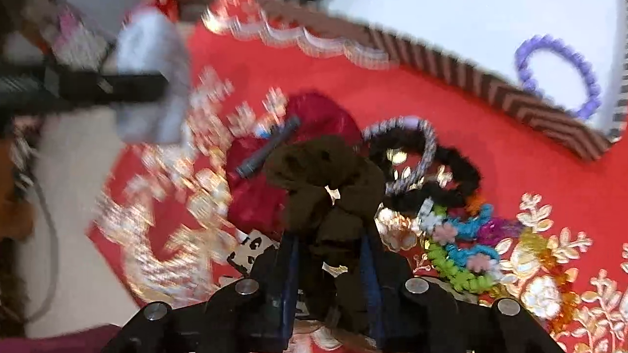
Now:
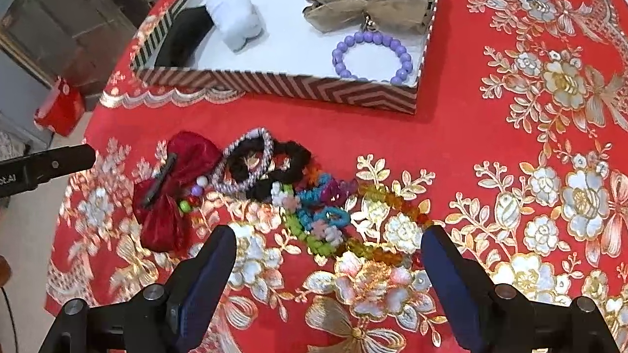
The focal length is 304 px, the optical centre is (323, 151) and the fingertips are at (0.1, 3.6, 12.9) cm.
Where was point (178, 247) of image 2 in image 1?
[274, 234]
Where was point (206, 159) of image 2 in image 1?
[339, 136]
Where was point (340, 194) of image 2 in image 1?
[497, 235]
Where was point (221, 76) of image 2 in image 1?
[377, 34]
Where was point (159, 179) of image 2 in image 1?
[270, 143]
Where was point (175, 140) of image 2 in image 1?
[302, 100]
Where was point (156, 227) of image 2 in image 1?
[251, 202]
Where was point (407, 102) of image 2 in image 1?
[594, 149]
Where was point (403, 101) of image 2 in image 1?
[591, 147]
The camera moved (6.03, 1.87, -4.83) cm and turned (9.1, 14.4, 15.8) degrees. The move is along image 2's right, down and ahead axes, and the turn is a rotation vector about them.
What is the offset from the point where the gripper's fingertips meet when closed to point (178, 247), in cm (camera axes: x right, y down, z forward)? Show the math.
Same point in image 1: (274, 234)
Lens distortion: too large to triangulate
Depth by eye: about 21.5 cm
Right of the camera: about -11.6 cm
Down from the camera: about 7.7 cm
From the fingertips = (right, down, depth) - fingertips = (-11.6, 7.7, 21.5) - (0.1, 3.6, 12.9) = (-11.7, 4.1, 8.6) cm
Between the fingers? no
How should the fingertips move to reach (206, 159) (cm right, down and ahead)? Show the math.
Same point in image 1: (339, 136)
Lens distortion: too large to triangulate
Depth by eye: about 23.5 cm
Right of the camera: about -9.6 cm
Down from the camera: about 0.7 cm
From the fingertips = (right, down, depth) - fingertips = (-9.6, 0.7, 23.5) - (0.1, 3.6, 12.9) = (-9.7, -2.9, 10.6) cm
Between the fingers? no
